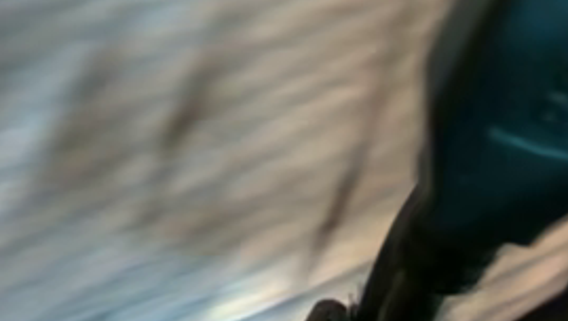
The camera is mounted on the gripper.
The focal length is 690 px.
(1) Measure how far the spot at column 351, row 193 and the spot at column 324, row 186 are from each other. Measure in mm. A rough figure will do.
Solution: 8mm
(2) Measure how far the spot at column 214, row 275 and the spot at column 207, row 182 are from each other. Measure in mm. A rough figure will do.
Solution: 20mm
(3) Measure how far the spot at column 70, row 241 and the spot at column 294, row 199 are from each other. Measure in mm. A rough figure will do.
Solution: 47mm
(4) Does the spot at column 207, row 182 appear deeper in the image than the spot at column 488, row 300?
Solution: no
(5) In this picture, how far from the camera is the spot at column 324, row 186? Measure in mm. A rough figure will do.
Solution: 159mm
